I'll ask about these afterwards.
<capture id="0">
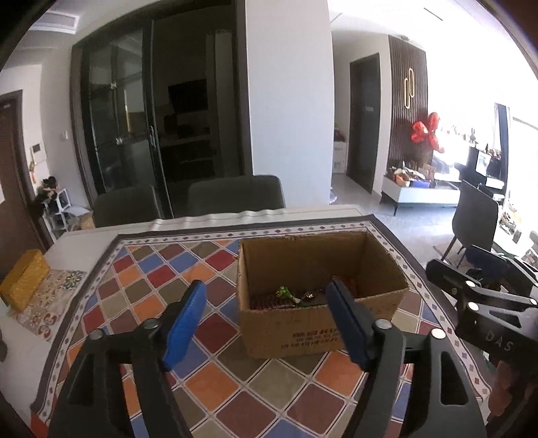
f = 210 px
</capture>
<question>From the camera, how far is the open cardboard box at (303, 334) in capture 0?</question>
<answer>Approximately 9.7 inches.</answer>
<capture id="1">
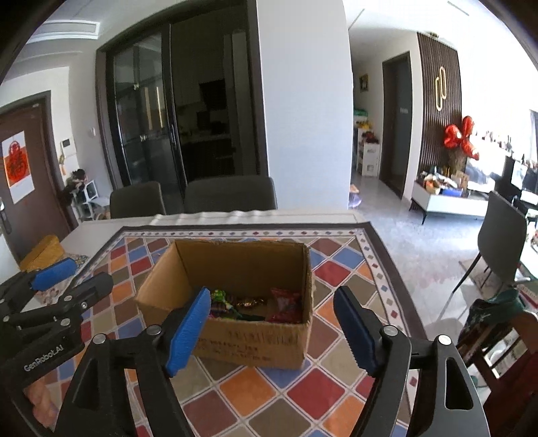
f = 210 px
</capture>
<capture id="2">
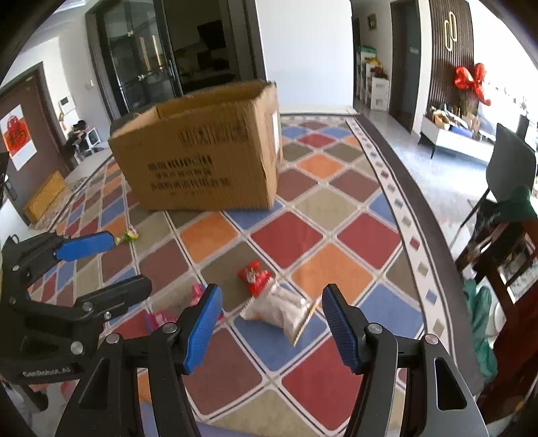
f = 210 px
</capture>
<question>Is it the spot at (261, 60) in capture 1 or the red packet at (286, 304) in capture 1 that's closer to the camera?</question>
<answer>The red packet at (286, 304) in capture 1.</answer>
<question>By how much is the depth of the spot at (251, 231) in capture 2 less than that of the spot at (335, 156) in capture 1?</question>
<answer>42.1 inches.</answer>
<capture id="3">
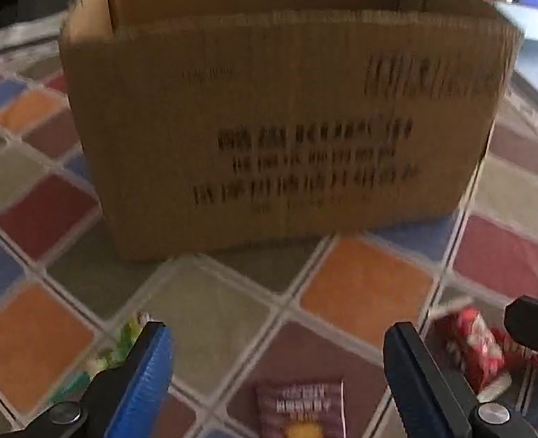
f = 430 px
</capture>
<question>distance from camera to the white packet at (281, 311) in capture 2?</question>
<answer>Approximately 6.4 inches.</answer>
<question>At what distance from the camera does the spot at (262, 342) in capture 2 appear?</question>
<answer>Approximately 6.7 inches.</answer>
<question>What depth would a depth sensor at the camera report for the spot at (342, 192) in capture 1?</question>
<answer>Approximately 57.8 inches.</answer>
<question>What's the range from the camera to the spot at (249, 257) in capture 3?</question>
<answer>Approximately 10.6 inches.</answer>
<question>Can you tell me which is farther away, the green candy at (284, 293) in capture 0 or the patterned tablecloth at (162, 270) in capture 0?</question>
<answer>The patterned tablecloth.</answer>
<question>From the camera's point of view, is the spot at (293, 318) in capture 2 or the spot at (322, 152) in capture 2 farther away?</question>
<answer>The spot at (322, 152) in capture 2.</answer>
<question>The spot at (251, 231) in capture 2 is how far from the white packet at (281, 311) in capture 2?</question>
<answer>Approximately 4.8 inches.</answer>
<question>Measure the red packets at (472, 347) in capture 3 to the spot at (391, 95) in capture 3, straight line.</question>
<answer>Approximately 5.4 inches.</answer>
